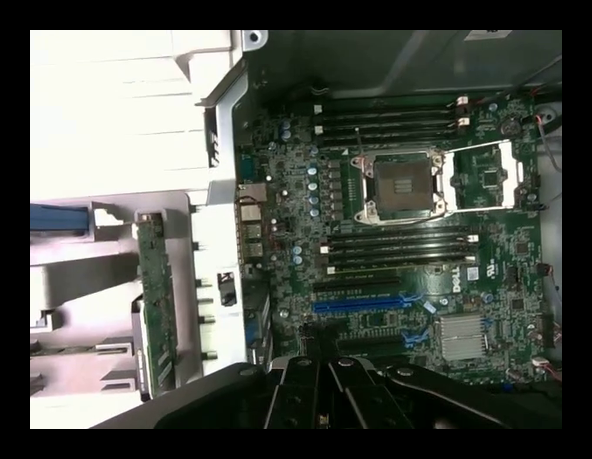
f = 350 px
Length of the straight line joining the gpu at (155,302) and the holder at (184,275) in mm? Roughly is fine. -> 63 millimeters
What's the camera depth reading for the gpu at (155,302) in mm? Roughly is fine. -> 302 millimeters
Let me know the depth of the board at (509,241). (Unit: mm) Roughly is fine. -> 351 millimeters
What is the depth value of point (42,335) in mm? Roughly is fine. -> 360 millimeters
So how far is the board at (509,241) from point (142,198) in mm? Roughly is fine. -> 386 millimeters
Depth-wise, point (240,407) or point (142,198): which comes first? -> point (240,407)
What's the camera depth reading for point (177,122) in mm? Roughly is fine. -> 366 millimeters
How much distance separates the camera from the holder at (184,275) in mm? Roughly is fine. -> 363 millimeters
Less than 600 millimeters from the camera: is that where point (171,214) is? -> yes
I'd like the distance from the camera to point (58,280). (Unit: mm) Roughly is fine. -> 234 millimeters
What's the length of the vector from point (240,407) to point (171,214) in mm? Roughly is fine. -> 299 millimeters
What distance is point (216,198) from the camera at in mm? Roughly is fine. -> 202 millimeters
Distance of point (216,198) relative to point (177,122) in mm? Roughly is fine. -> 205 millimeters
